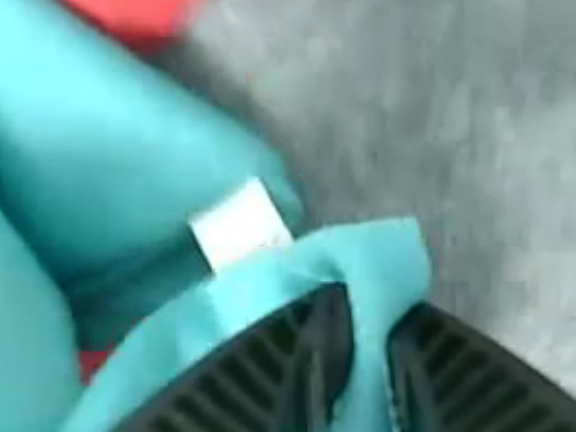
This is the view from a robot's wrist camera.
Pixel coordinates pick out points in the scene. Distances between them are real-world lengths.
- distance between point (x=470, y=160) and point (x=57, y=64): 6.5 centimetres
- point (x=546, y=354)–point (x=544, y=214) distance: 2.5 centimetres
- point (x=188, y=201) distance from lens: 15.5 centimetres
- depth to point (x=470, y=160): 15.8 centimetres
